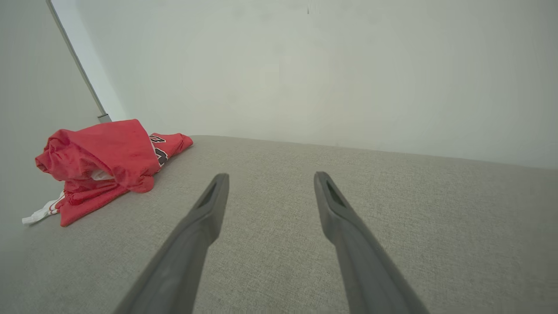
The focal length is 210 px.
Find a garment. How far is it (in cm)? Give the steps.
Location: (100, 161)
Edge pixels: (85, 128), (114, 199)
Apparent span = sqrt((114 - 85)**2 + (199 - 128)**2) = 77 px
Real span ~ 12.4 cm
Distance = focal length * real span / apparent span = 210 * 12.4 / 77 = 33.8 cm
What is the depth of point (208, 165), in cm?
39.0
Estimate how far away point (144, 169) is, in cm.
35.0
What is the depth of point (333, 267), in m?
0.191
